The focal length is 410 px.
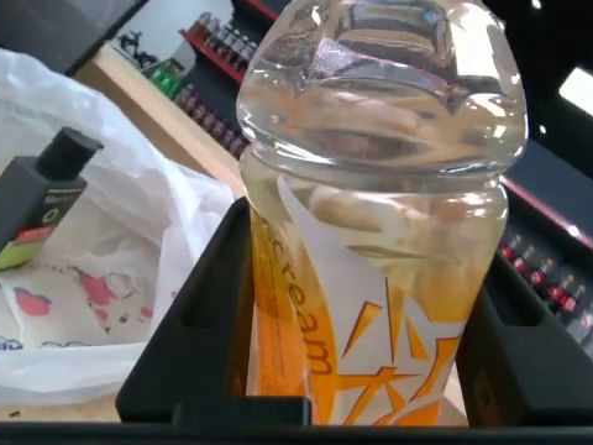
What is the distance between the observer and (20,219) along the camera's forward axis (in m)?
0.308

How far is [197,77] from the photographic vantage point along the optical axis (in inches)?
87.93

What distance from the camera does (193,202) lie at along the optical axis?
314mm

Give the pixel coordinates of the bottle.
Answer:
(374, 247)

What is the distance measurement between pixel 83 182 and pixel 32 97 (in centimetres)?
8.7

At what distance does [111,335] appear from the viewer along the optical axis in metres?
0.361

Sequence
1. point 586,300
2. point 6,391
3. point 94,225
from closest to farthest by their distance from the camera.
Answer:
point 6,391, point 94,225, point 586,300

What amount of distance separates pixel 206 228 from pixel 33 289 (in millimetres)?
153

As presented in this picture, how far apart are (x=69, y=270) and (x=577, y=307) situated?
1803mm

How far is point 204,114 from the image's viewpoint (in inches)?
83.48

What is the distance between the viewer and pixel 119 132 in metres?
0.354

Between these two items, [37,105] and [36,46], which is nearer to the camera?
[37,105]

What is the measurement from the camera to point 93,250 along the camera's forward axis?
0.418 meters

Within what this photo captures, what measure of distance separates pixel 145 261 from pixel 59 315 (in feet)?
0.337

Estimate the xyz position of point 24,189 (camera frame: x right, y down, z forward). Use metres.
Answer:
(-0.193, -0.023, 0.300)

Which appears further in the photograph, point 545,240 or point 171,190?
point 545,240

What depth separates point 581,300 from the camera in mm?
1574

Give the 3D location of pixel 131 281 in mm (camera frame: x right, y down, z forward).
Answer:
(-166, 60, 424)
